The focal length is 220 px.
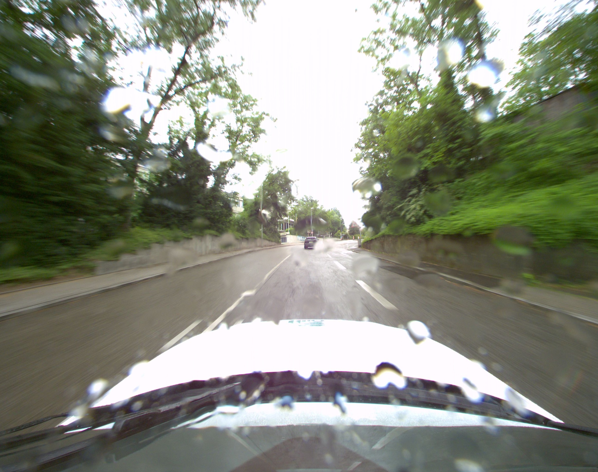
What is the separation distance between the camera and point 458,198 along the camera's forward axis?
38.3ft

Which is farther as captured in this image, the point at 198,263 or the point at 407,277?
the point at 198,263

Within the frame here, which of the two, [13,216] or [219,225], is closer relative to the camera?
[13,216]

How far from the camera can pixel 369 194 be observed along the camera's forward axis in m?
21.0

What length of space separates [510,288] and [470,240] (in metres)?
2.90

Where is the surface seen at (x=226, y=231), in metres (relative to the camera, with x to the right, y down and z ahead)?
(-7.91, -0.34, 23.07)

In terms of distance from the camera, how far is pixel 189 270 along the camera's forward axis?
422 inches

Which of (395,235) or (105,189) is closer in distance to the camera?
(105,189)

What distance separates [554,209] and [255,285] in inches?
350

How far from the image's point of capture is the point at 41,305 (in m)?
5.03

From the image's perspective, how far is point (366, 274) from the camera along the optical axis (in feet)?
29.3

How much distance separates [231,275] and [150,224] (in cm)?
849

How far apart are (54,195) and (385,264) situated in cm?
1386

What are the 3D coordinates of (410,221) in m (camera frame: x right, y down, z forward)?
(5.93, -0.73, 12.37)

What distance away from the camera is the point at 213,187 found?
21948mm

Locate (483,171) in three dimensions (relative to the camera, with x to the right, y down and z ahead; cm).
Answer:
(896, -311, 1113)

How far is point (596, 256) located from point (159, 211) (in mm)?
19040

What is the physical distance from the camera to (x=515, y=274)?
21.7ft

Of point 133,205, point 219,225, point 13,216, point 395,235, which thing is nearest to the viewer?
point 13,216

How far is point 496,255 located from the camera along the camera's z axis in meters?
7.35

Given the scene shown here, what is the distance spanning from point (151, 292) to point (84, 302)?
4.58ft

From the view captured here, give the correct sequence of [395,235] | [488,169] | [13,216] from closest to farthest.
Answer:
1. [13,216]
2. [488,169]
3. [395,235]

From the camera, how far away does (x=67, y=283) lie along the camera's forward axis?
24.0 ft
